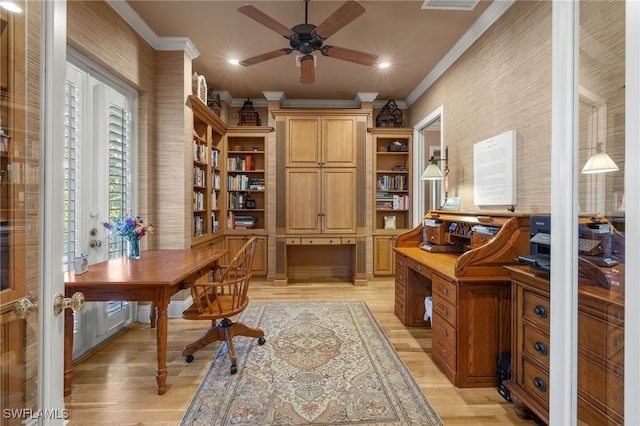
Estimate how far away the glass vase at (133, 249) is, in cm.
266.4
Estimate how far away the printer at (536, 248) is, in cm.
183.0
